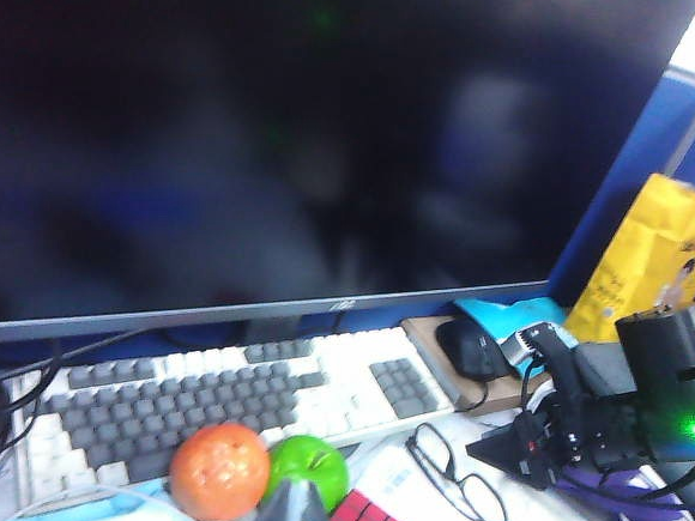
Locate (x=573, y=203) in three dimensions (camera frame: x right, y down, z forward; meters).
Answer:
(0.248, -0.063, 0.599)

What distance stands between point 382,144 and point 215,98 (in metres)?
0.137

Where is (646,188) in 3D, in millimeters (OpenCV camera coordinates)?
(424, -102, 776)

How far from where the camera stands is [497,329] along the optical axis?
0.762 m

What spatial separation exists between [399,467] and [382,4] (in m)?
0.443

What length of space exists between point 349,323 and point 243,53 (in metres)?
0.435

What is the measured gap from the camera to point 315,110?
0.374m

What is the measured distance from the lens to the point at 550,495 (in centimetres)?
60.0

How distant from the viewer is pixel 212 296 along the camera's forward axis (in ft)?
1.393

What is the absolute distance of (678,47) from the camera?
0.533 meters

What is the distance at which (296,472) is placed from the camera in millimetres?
459

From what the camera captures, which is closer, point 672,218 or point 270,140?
point 270,140

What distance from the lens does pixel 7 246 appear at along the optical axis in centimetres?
32.6

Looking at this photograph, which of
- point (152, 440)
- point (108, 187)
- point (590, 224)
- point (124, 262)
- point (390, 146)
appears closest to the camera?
point (108, 187)

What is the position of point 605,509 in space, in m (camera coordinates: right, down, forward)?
(0.289, 0.279, 0.606)

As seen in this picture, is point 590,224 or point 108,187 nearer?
point 108,187

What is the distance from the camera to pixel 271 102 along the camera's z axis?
35.5cm

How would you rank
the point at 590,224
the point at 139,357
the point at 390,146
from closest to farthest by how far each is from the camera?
the point at 390,146, the point at 139,357, the point at 590,224

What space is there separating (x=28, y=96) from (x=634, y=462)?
1.568 feet

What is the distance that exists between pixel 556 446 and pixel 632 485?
0.642 ft

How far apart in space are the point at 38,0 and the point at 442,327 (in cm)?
62.6

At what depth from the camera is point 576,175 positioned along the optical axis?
57.2cm

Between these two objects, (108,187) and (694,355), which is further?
(694,355)
